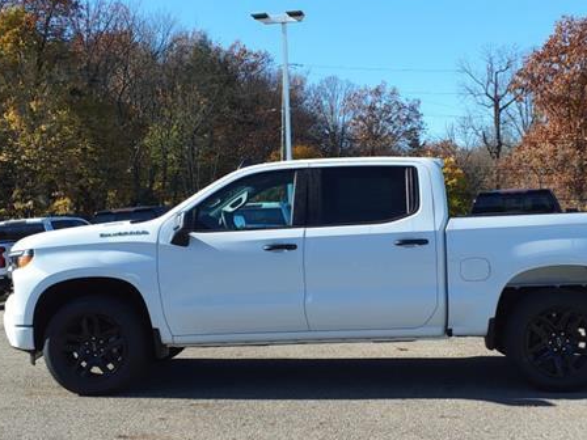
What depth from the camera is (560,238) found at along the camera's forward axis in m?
5.96

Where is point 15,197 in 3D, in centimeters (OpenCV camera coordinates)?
(-1298, -105, 3479)

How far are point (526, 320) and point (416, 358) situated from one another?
2.09m

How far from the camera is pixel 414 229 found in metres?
6.12

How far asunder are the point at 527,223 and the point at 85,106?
3464cm

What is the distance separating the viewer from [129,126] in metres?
44.3

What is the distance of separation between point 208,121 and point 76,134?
55.7 feet

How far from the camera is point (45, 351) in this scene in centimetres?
662

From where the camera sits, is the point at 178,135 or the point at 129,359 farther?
the point at 178,135

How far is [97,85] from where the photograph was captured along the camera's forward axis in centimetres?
4402

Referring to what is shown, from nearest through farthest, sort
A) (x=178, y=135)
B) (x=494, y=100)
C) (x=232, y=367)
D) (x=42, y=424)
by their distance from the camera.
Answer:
1. (x=42, y=424)
2. (x=232, y=367)
3. (x=178, y=135)
4. (x=494, y=100)

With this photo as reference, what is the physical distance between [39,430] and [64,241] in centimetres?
167

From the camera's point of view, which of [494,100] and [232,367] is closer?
[232,367]

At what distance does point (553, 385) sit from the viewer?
19.8 feet

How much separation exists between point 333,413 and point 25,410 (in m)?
2.71

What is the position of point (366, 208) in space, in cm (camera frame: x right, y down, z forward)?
(64, -10, 634)

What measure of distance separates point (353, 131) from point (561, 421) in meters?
64.9

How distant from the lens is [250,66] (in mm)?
59625

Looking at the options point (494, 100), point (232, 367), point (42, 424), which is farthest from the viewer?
point (494, 100)

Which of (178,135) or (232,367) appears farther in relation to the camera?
(178,135)

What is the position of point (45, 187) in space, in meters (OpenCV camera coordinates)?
(-11.61, -1.48, 34.81)

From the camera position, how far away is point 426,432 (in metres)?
5.18

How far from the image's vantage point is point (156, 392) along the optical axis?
6.82 m
